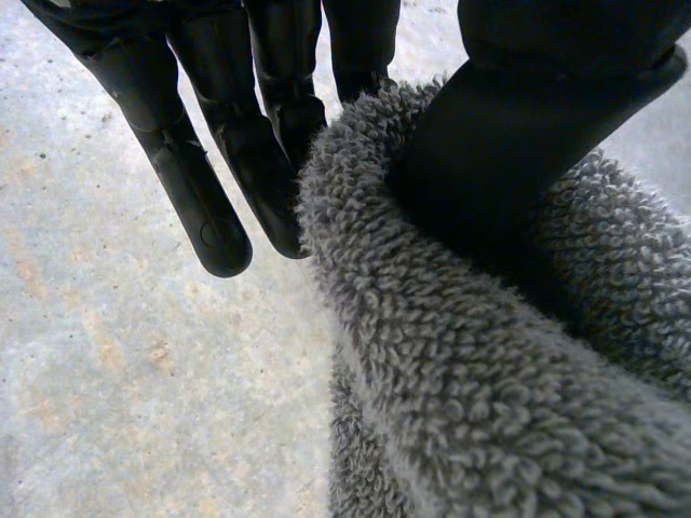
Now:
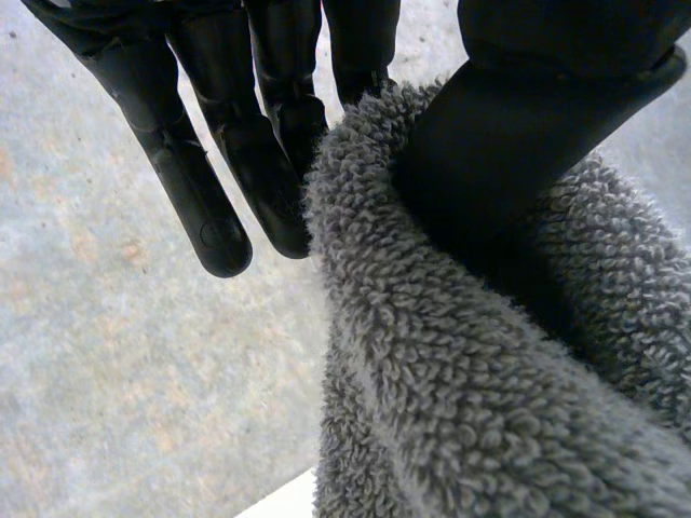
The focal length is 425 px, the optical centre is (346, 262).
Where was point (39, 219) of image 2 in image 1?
[67, 331]
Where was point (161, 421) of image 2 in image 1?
out of view
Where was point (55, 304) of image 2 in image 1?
[84, 419]
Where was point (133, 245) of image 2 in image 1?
[160, 348]
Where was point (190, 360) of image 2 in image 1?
[223, 465]
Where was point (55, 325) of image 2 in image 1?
[84, 441]
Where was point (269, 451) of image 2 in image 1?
out of view
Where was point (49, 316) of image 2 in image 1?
[77, 432]
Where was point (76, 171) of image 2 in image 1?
[102, 278]
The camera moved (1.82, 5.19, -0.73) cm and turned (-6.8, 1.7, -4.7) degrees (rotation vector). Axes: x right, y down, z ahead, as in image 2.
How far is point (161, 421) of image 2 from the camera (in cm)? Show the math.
Match in image 1: out of view, so can't triangulate
Depth ≈ 59.0 cm
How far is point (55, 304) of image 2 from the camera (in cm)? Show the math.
Match in image 1: (84, 419)
Lens distortion: small
With the camera's turn undone = (84, 419) rotated by (6.8, -1.7, 4.7) degrees = (65, 344)
Shift in y = 344 - 304 = 40 px
Pixels from centre = 344 - 262 = 82 px
Depth = (focal length · move down - pixels from centre · move ahead) / shift = (425 · 5.19 - 82 · (-0.73)) / 40 = (2205.75 - (-59.86)) / 40 = 2265.61 / 40 = 56.6 cm
